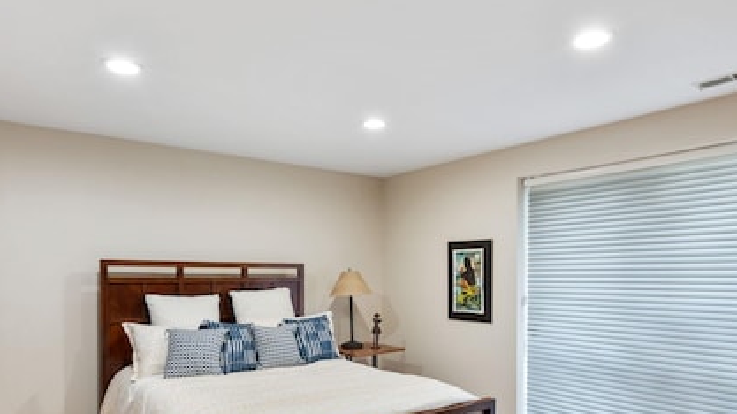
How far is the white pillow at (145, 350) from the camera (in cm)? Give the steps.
Opposite edges: (145, 323), (145, 378)
Actual size: about 33.9 cm
Size in the image = 378 - 323 = 55 px
Focal length: about 530 px
Depth = focal length * actual size / size in the image = 530 * 33.9 / 55 = 326.7 cm
